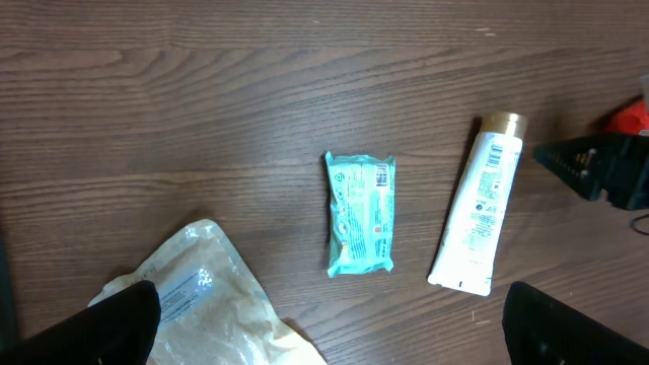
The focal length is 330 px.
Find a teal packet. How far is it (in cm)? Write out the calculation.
Position in the image: (361, 175)
Edges: (360, 155), (360, 273)
Size in the image = 273 - 155 = 118 px
True size ≈ 12.6 cm
Distance = focal length · true size / size in the image = 330 · 12.6 / 118 = 35.2 cm
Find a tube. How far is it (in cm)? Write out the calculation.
Position in the image: (462, 267)
Edges: (458, 289), (497, 113)
Size in the image = √((497 - 458)² + (289 - 113)²) = 180 px
True size ≈ 21.1 cm
Distance = focal length · true size / size in the image = 330 · 21.1 / 180 = 38.7 cm
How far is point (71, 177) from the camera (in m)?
0.314
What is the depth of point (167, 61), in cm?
32.9
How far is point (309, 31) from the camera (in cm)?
35.8
